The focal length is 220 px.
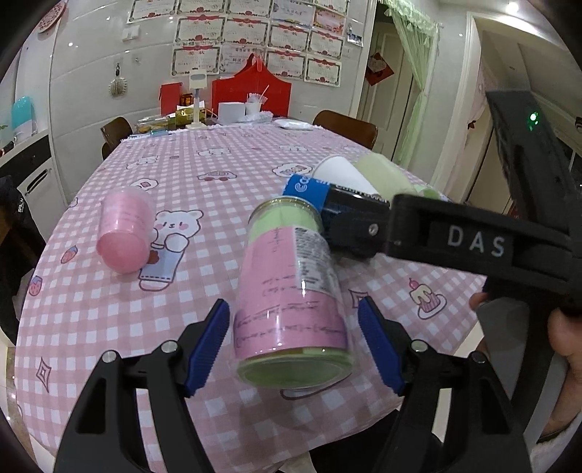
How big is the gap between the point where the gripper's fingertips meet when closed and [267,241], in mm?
39

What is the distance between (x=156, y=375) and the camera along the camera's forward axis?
54 millimetres

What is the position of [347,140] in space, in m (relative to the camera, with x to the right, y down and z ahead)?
(0.206, -0.387, 0.763)

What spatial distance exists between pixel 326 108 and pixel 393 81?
114.1 centimetres

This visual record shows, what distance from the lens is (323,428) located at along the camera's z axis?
0.103 metres

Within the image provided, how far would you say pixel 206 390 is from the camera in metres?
0.114

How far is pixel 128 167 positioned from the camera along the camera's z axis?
0.375 meters

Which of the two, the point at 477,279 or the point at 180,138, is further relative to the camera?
the point at 180,138

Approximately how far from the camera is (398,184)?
0.270 m

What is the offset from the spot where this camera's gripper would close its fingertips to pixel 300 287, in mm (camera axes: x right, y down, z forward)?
(4, -14, -28)

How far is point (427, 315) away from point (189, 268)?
0.235m

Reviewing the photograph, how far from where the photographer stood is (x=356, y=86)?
1.326 metres

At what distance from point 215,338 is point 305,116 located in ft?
5.100

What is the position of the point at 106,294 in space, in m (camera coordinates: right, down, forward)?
(-0.172, 0.047, 0.149)

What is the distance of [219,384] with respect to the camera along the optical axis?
0.119 meters

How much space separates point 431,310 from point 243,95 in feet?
3.809

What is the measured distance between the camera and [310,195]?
0.211 m

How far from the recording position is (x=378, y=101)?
193.3 centimetres

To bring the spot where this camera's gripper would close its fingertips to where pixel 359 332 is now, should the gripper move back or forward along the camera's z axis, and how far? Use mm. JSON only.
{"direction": "forward", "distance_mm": 33}

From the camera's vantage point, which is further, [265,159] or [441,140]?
[441,140]

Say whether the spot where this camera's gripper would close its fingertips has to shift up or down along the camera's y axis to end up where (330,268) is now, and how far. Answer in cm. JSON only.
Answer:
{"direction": "up", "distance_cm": 2.1}

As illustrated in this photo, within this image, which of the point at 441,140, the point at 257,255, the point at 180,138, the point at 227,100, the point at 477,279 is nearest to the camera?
the point at 257,255

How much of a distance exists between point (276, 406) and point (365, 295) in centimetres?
12.7

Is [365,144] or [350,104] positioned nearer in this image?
[365,144]

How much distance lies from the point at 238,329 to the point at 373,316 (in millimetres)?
63

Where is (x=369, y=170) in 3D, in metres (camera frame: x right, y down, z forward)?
(0.113, -0.107, 0.304)

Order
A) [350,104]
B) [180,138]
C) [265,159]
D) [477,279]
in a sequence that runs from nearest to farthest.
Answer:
[477,279], [265,159], [180,138], [350,104]
